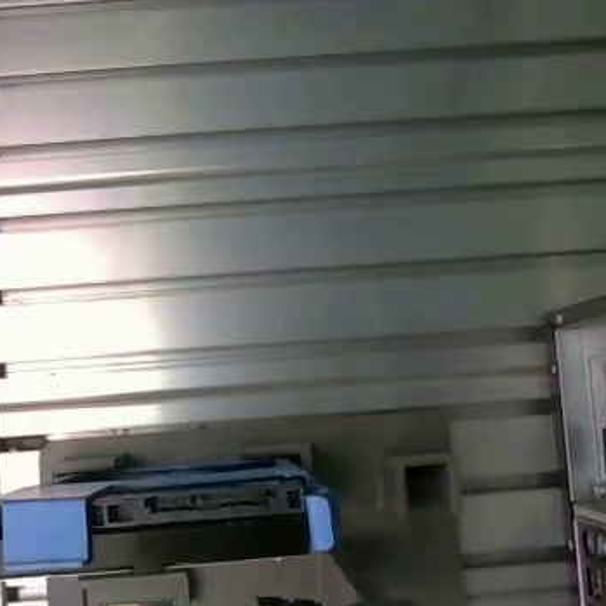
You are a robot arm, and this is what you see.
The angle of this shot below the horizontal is 80°.
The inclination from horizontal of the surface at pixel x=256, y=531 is 4°.
